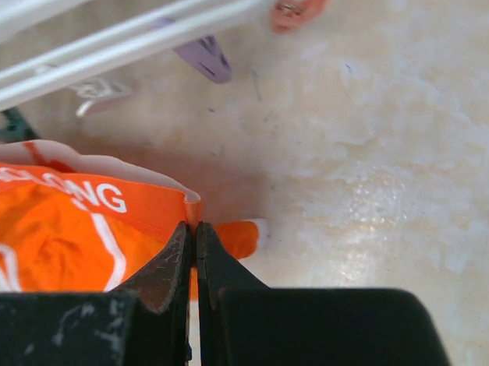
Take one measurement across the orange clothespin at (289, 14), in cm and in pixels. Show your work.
Real size: about 3.7 cm
Edge pixels: (271, 17), (324, 9)
Size in pixels = sqrt((324 - 271)^2 + (17 - 9)^2) = 54 px
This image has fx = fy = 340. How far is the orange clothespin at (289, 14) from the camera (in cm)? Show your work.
Distance from the camera = focal length * real size / size in pixels = 340 * 3.7 / 54 = 23.3 cm
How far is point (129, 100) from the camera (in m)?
0.28
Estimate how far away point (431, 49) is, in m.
0.22
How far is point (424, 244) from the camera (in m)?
0.23
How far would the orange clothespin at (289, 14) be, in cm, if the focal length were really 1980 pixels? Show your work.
Distance from the camera = focal length * real size / size in pixels = 1980 * 3.7 / 54 = 135.7 cm
